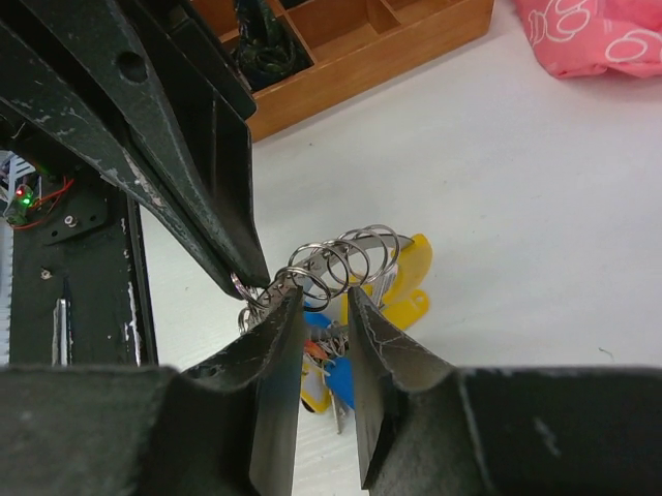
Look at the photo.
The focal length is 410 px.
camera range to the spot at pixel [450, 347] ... 28 centimeters
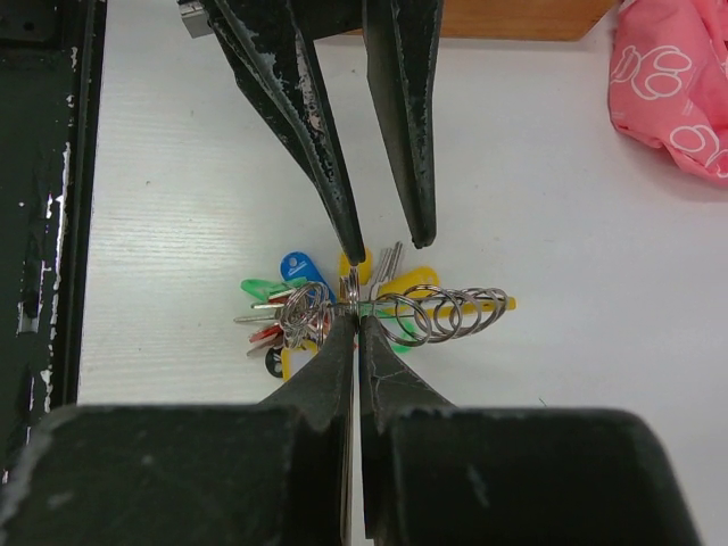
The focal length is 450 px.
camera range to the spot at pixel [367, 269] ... 31 centimeters
